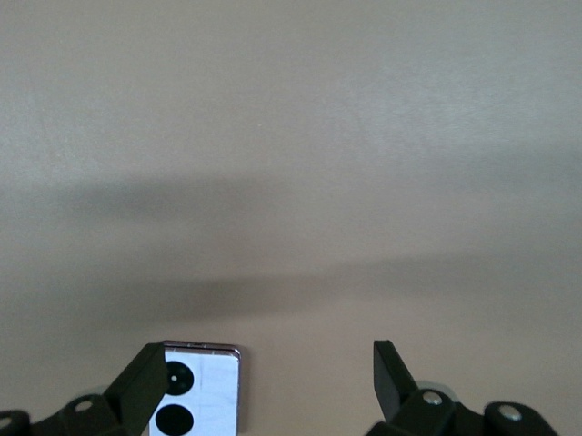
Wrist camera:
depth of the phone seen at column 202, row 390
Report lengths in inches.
approx. 11.1 in
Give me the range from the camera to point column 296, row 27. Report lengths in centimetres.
approx. 25.1 cm
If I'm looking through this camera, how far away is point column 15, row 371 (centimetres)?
approx. 29.6 cm
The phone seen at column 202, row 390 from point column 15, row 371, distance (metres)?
approx. 0.163 m
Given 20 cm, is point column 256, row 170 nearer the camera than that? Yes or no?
no
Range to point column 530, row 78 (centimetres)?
approx. 25.8 cm
